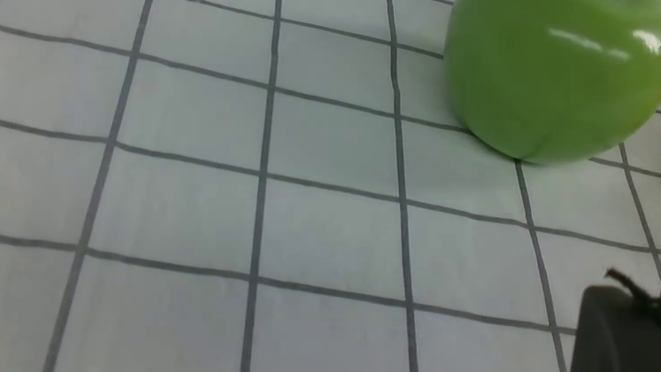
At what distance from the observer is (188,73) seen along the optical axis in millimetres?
275

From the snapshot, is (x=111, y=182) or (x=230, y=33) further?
(x=230, y=33)

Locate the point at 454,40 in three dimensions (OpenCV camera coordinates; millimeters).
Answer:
(44, -52, 280)

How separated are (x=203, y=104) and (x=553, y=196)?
0.130 m

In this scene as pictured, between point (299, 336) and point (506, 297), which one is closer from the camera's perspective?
point (299, 336)

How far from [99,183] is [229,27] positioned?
0.297ft

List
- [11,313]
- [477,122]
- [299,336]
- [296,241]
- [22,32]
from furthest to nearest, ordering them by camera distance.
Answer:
1. [477,122]
2. [22,32]
3. [296,241]
4. [299,336]
5. [11,313]

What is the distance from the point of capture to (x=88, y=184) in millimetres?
234

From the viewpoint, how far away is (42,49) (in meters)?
0.262

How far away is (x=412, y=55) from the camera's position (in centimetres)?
31.9

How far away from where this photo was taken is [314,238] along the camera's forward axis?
0.246m

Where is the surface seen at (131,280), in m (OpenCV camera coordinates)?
(-0.054, 0.025, 0.219)

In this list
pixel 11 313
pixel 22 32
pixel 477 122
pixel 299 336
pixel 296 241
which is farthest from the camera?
pixel 477 122

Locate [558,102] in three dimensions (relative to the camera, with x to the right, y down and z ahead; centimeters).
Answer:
(7.5, -2.7, 26.0)

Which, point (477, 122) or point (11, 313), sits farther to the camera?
point (477, 122)

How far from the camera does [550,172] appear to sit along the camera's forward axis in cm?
29.9

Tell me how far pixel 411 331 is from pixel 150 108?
4.29 inches

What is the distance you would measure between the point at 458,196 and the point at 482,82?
40 millimetres

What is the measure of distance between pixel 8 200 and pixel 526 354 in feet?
0.512

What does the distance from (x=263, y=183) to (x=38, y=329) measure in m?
0.081

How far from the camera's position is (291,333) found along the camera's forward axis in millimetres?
223

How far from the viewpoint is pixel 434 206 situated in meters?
0.270

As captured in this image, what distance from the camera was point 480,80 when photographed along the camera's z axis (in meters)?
0.271
